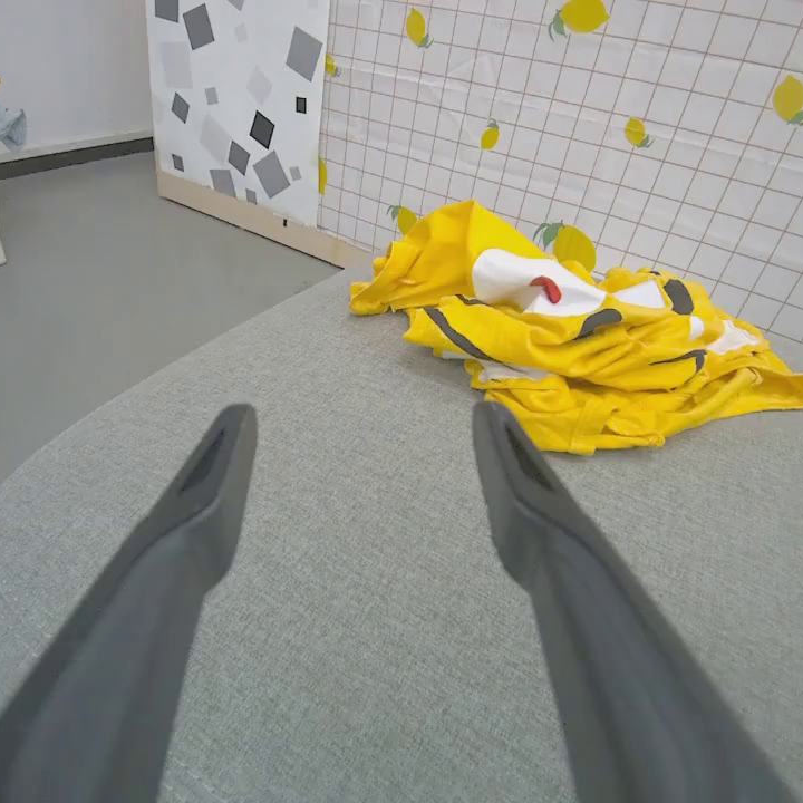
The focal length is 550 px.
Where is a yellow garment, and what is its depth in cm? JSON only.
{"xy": [615, 360], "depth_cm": 30.2}
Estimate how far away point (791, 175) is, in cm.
76.0
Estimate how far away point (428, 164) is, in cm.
105.4
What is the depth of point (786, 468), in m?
0.285
